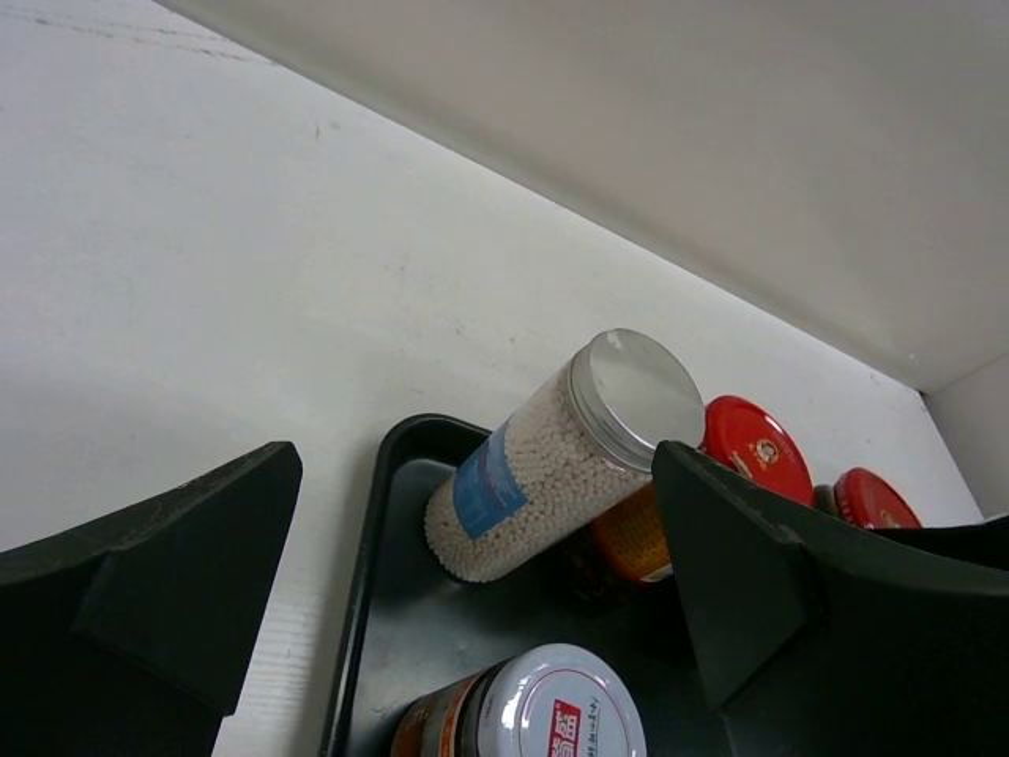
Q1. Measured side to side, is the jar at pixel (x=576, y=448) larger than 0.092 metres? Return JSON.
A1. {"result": false}

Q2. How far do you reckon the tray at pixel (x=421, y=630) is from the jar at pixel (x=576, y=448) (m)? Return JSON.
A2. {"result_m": 0.129}

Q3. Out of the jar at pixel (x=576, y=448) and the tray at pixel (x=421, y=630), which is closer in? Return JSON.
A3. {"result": "jar"}

